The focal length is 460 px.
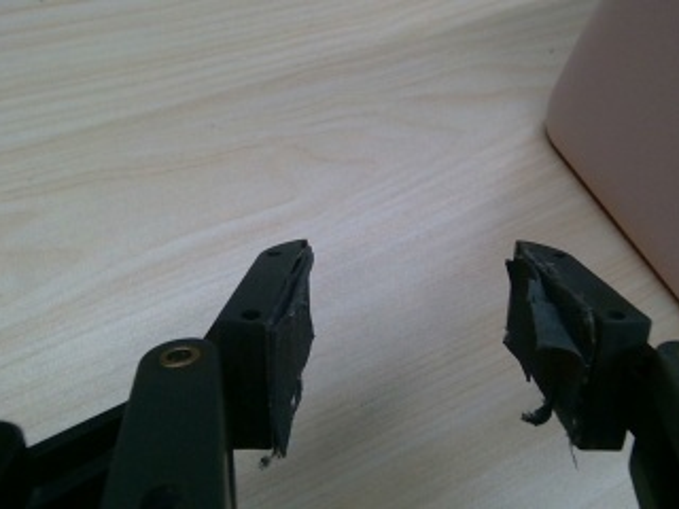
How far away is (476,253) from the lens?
15.4 cm

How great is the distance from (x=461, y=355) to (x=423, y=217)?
0.165 ft

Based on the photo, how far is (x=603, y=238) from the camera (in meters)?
0.157

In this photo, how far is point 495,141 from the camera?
0.585ft

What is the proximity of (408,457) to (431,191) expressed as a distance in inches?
3.53

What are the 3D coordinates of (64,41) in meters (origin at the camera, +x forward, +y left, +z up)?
(0.200, 0.114, 0.089)

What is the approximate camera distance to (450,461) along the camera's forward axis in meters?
0.123

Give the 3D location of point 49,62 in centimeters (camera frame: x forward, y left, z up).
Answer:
(19.4, 11.7, 7.8)

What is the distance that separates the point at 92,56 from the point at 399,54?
0.129 meters

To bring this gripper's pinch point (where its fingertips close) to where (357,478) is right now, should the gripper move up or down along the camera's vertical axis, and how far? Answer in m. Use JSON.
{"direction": "down", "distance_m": 0.052}

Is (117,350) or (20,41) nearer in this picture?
(117,350)

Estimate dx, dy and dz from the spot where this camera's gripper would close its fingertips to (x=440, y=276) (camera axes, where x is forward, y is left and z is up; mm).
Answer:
(37, -15, 0)

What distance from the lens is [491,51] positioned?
0.204 metres

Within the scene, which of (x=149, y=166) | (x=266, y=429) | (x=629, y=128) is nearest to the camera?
(x=266, y=429)

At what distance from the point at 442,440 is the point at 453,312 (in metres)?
0.038

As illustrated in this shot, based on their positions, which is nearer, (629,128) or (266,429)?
(266,429)

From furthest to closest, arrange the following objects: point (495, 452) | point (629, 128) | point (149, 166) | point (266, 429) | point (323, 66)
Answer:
point (323, 66) → point (149, 166) → point (629, 128) → point (495, 452) → point (266, 429)

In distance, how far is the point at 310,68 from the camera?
19.6 centimetres

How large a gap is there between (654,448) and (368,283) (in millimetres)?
94

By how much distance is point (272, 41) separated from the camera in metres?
0.203

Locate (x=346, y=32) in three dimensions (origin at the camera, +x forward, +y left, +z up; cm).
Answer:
(20.8, -0.4, 10.0)

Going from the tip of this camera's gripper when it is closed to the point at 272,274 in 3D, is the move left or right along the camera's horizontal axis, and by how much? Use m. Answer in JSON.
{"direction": "left", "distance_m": 0.030}

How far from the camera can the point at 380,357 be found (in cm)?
13.7

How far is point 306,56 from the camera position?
199 mm

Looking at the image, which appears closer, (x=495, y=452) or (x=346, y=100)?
(x=495, y=452)

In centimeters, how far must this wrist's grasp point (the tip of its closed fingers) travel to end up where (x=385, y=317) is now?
3.3
